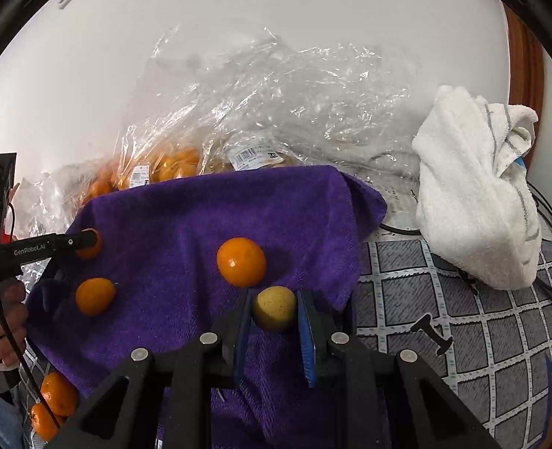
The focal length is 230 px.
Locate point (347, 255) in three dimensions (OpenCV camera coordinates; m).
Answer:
(0.040, 0.017, 0.123)

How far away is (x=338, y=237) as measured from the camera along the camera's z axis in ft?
0.449

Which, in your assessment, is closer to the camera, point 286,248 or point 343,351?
point 343,351

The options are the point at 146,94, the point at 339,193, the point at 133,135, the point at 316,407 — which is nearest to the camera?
the point at 316,407

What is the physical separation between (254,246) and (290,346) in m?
0.066

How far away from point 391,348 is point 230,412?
0.322 ft

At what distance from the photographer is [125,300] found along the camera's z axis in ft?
0.518

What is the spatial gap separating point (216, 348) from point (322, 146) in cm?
23.1

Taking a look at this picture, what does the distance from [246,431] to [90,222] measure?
30.9 cm

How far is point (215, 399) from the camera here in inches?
3.82

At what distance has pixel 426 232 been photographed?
142 mm

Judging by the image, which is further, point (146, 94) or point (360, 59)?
point (146, 94)

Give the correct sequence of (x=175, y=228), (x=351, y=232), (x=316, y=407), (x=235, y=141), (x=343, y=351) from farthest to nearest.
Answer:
(x=235, y=141) > (x=175, y=228) > (x=351, y=232) > (x=316, y=407) > (x=343, y=351)

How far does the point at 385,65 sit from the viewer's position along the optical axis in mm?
208

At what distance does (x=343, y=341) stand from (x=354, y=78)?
0.254 m

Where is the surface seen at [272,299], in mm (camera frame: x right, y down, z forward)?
(-1, 36, 108)

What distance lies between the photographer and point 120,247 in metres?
0.210

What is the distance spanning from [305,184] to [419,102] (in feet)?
0.654

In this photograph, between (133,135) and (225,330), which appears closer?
(225,330)

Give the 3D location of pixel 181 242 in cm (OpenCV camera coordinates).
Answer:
(-8.7, 1.5, 19.7)

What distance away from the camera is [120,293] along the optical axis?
0.536 ft

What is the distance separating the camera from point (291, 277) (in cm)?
14.6

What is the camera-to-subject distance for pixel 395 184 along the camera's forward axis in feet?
0.702
